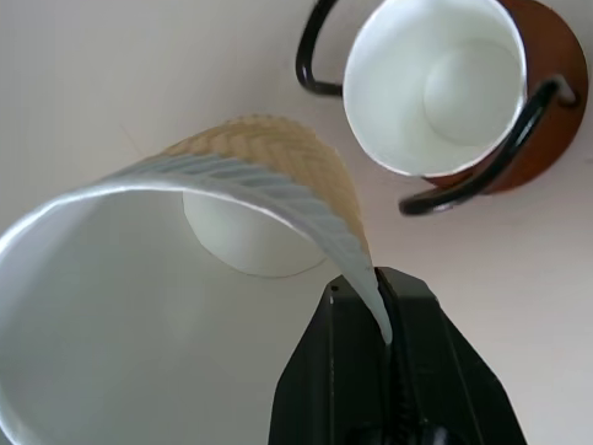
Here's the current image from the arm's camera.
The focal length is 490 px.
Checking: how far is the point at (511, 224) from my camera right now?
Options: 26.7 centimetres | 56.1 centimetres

26.7 centimetres

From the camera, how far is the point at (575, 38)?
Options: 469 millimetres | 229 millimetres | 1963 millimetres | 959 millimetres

229 millimetres

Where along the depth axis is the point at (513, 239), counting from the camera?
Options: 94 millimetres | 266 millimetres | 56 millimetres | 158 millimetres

266 millimetres

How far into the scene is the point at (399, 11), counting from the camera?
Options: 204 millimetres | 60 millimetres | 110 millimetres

204 millimetres

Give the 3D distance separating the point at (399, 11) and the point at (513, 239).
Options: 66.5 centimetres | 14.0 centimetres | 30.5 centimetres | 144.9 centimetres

14.0 centimetres

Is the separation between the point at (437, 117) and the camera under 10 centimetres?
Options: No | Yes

No

